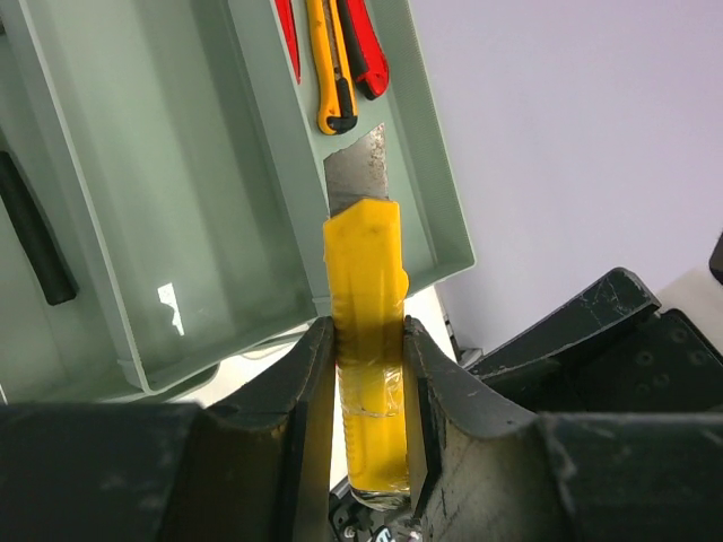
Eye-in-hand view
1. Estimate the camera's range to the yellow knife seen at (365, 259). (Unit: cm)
About 12.8 centimeters.
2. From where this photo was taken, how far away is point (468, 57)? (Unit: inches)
About 25.0 inches.
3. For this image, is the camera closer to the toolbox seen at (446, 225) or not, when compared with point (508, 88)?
Yes.
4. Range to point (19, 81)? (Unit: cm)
About 36.4 centimeters.
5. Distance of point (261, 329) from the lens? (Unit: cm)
About 35.5 centimeters.
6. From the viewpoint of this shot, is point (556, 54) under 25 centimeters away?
No.
